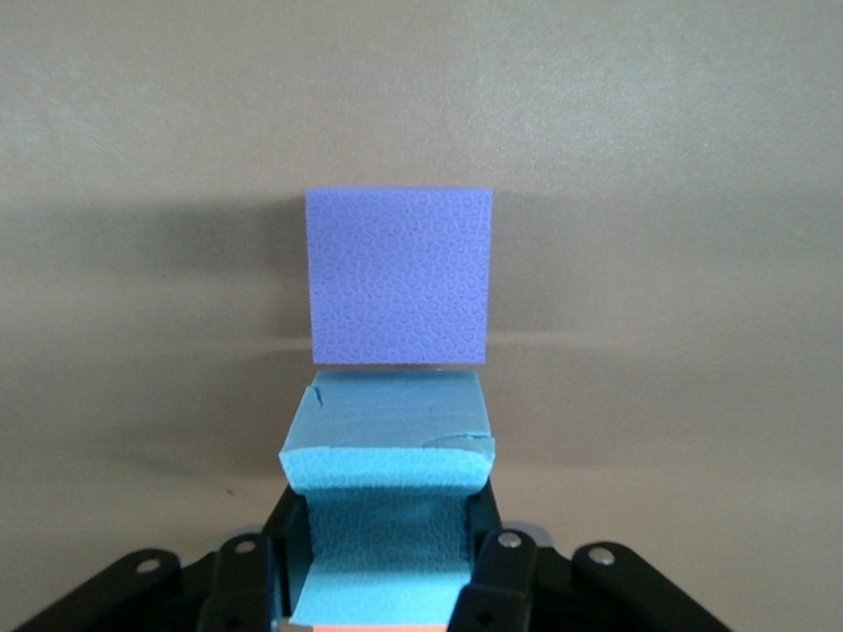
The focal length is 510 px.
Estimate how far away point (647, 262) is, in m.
0.228
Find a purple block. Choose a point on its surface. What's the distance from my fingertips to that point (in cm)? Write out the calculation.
Where the fingertips would meet: pixel (391, 503), depth ≈ 16.4 cm
Purple block: pixel (399, 256), depth ≈ 16.6 cm
Forward = object depth - fingertip depth = 16.6 - 16.4 = 0.2 cm
Right of the fingertips ≈ 0.3 cm
Down from the fingertips ≈ -8.0 cm
Distance = sqrt(forward^2 + right^2 + down^2) = sqrt(0.2^2 + 0.3^2 + (-8.0)^2) = 8.0 cm
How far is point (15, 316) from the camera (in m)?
0.231
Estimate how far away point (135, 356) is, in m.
0.237
